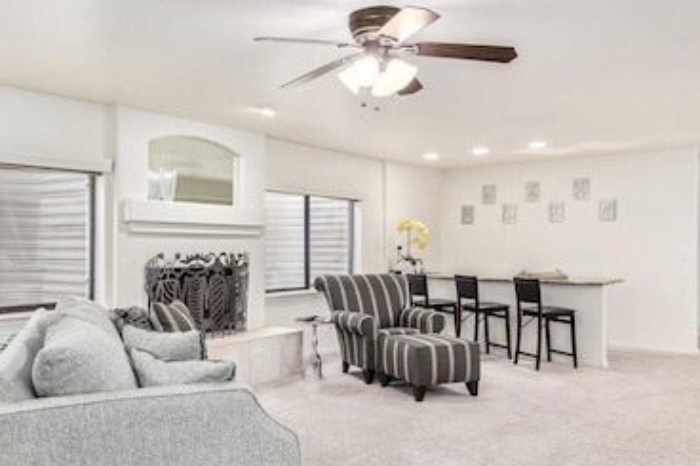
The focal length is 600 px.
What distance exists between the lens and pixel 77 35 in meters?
3.06

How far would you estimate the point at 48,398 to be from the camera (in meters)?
1.90

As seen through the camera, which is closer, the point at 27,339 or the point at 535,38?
the point at 27,339

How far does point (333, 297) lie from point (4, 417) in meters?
3.86

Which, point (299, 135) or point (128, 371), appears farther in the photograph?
point (299, 135)

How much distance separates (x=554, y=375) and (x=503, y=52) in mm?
3941

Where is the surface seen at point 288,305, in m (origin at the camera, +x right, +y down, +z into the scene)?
(-0.69, 0.79, 6.46)

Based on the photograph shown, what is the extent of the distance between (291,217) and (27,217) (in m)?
2.98

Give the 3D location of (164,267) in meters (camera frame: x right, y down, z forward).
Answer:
(-1.55, 0.28, 4.82)

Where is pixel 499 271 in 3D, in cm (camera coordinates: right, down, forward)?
(195, 51, 830)

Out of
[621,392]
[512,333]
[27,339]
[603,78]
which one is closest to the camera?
[27,339]

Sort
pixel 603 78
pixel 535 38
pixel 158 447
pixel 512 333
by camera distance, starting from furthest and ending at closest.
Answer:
pixel 512 333 → pixel 603 78 → pixel 535 38 → pixel 158 447

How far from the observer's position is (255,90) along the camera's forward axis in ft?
13.9

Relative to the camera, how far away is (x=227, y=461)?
2.02m

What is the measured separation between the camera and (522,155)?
7.50 meters

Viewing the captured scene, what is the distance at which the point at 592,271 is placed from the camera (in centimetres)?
765

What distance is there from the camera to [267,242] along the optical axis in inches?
248

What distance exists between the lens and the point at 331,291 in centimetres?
553

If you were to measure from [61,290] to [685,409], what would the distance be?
15.7ft

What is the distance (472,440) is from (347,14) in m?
2.64

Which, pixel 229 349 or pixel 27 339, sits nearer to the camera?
pixel 27 339

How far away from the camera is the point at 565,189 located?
7901mm

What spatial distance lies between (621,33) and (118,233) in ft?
11.9
